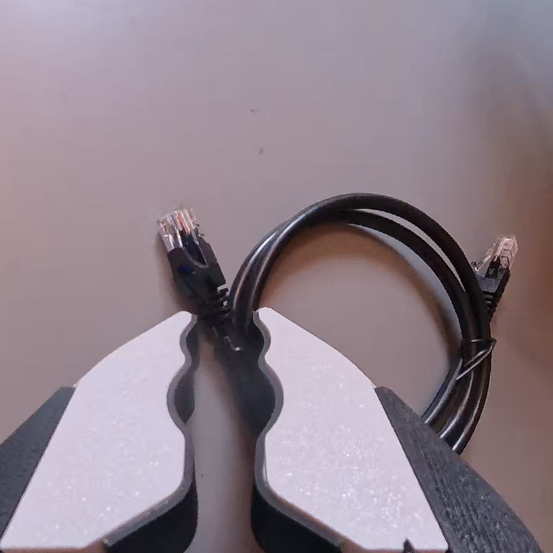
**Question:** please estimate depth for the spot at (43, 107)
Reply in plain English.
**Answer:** It's 133 mm away.

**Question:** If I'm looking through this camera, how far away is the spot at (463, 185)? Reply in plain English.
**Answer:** It's roughly 222 mm from the lens.

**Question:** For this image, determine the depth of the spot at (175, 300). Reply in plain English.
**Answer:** That's 143 mm.

